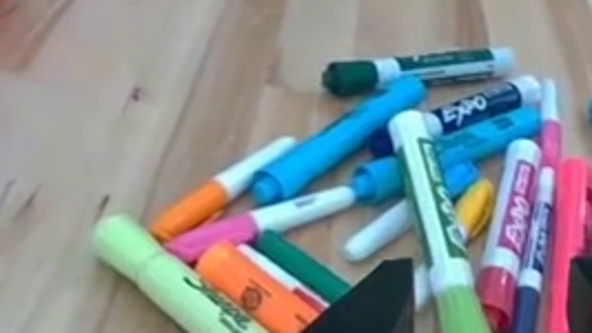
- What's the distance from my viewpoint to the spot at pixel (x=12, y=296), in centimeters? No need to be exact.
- roughly 27 centimeters
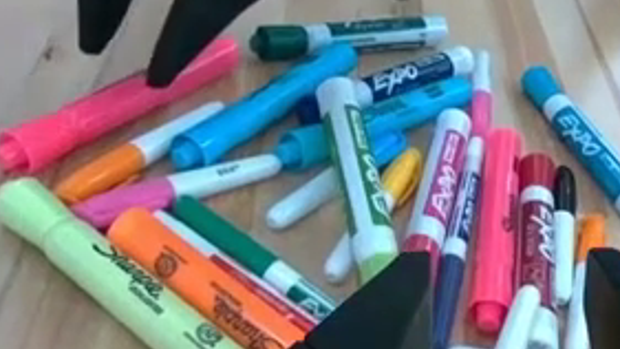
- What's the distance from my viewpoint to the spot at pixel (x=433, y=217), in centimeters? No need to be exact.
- roughly 30 centimeters
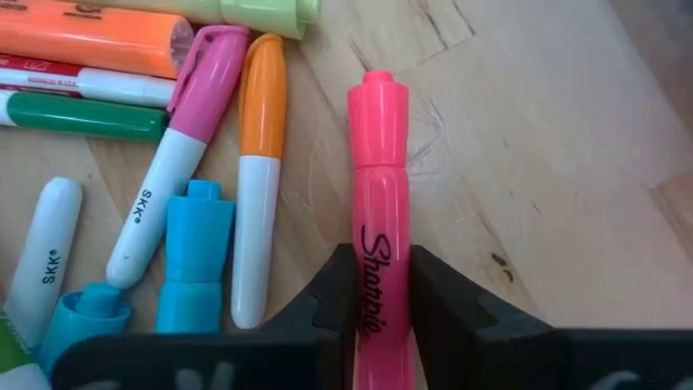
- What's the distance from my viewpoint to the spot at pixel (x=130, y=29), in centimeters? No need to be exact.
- roughly 10 centimeters
